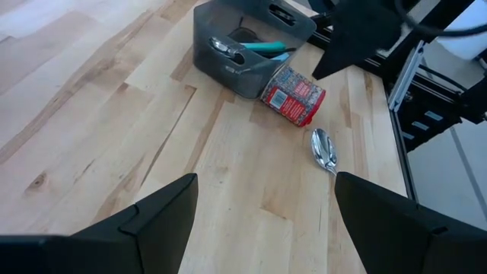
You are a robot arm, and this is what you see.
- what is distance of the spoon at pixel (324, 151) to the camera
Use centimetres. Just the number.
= 36.0
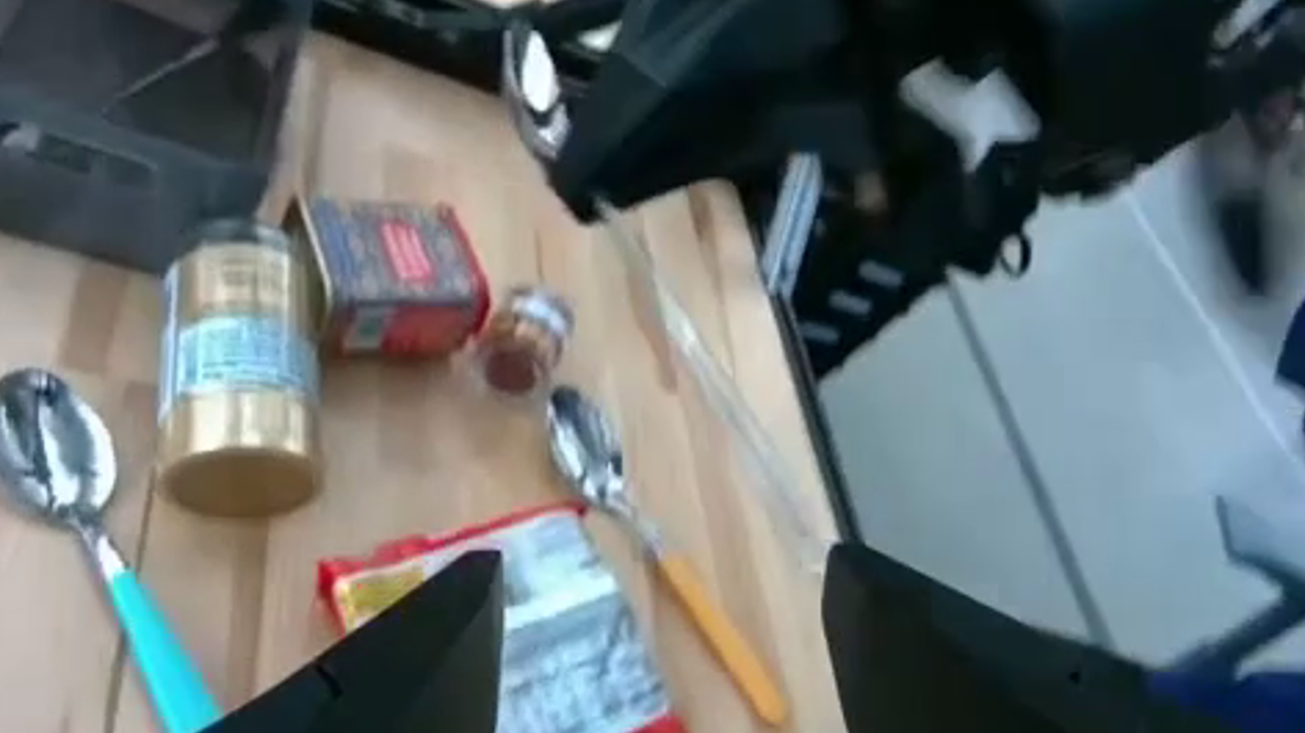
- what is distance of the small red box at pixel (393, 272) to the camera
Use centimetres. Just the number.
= 40.2
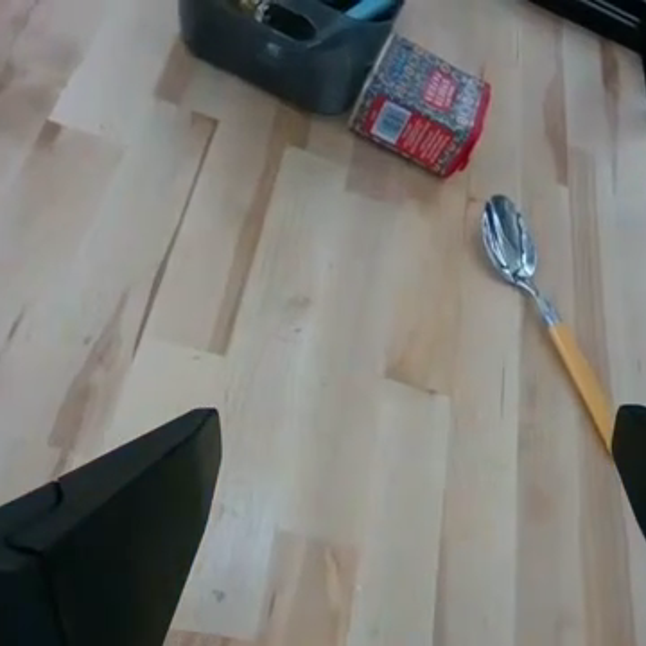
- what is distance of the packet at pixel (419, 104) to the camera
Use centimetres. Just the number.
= 37.3
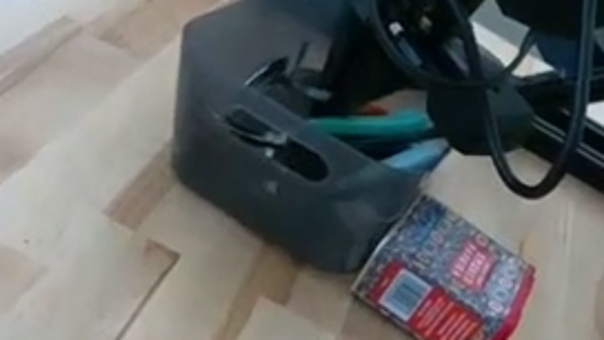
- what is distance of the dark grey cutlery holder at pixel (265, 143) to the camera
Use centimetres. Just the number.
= 34.4
